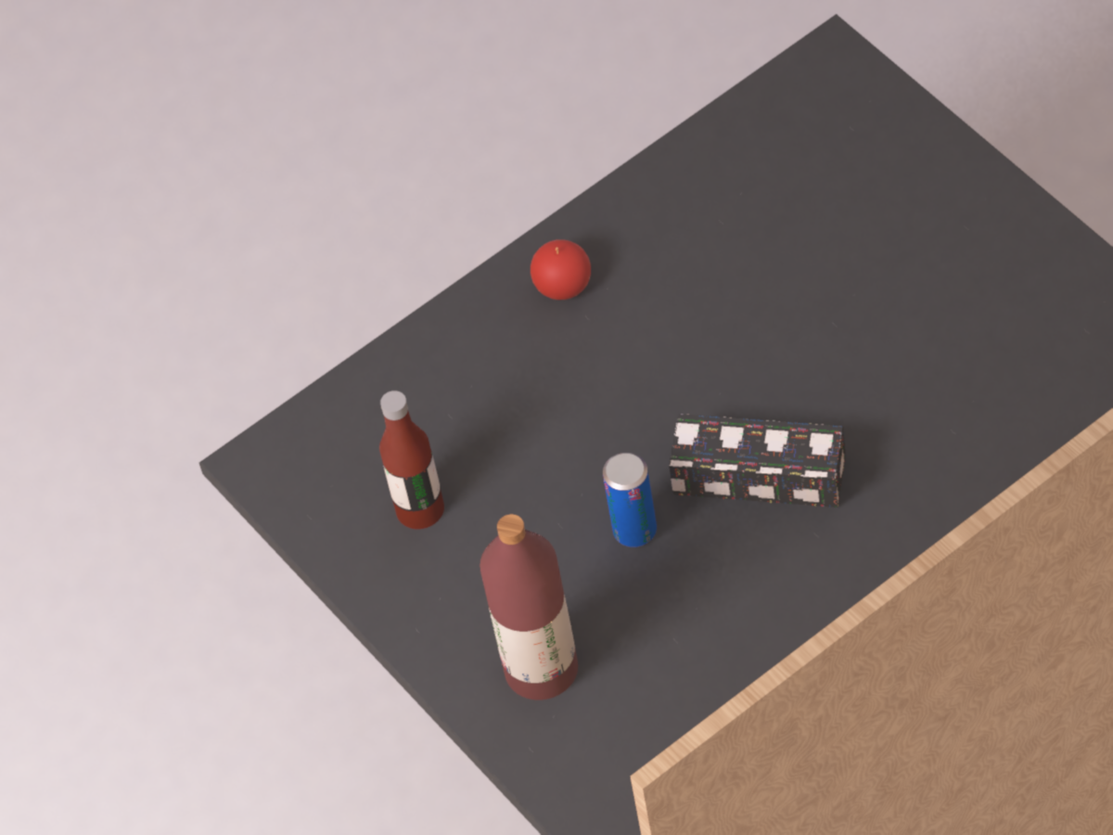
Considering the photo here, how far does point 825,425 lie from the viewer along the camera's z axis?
465.9cm

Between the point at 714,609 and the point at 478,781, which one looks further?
the point at 478,781

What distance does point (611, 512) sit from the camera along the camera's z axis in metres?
4.622

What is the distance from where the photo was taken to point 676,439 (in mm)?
4671

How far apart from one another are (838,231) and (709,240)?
0.165m

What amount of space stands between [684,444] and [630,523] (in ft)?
0.406

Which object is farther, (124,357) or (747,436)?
(124,357)

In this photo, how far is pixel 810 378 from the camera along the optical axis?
188.18 inches

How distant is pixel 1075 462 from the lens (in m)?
4.138

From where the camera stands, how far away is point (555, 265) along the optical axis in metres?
4.836

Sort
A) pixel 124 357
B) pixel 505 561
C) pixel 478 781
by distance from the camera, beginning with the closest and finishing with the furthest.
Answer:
pixel 505 561 → pixel 478 781 → pixel 124 357

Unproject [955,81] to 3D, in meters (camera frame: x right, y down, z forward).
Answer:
(0.605, -0.509, 5.866)

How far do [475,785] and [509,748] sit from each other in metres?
0.748

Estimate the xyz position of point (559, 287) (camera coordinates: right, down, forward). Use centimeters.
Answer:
(0.4, -16.3, 484.1)

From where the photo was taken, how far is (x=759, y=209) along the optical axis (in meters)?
4.936

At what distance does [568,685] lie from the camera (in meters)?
4.561

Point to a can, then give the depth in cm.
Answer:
(630, 499), 457.7 cm

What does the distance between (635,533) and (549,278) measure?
0.386 meters
